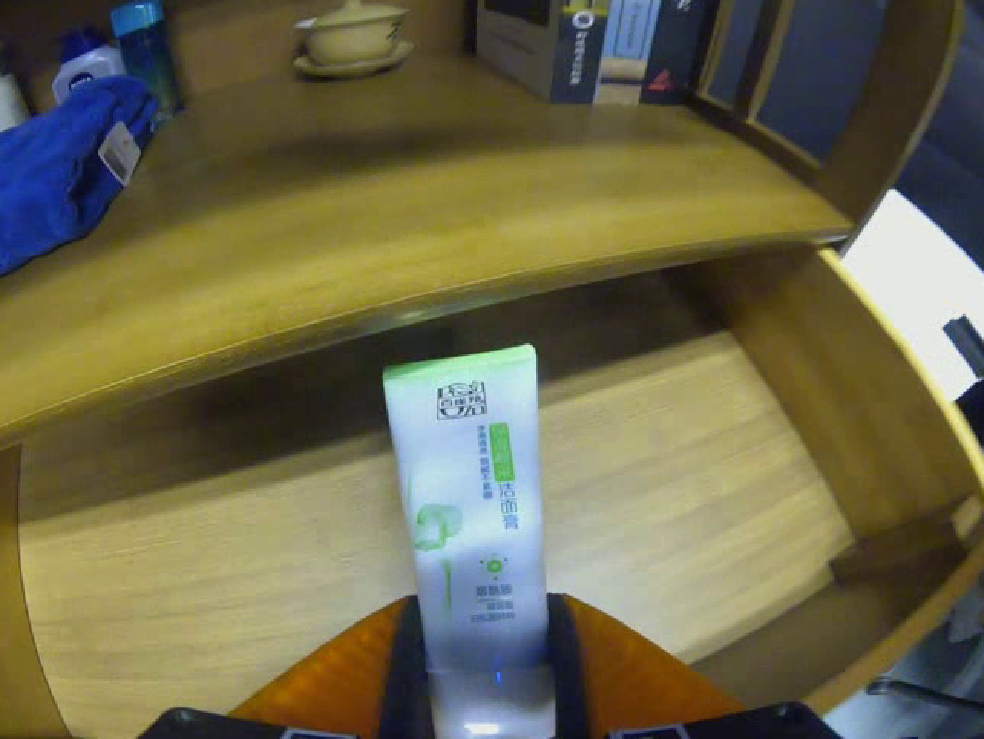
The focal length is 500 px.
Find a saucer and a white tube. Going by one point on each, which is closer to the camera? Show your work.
Saucer: at (371, 65), depth ~ 27.8 cm
White tube: at (459, 399), depth ~ 13.0 cm
Depths: 13.0 < 27.8
Answer: white tube
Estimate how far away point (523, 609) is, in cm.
12.6
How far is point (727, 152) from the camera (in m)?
0.246
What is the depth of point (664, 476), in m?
0.267
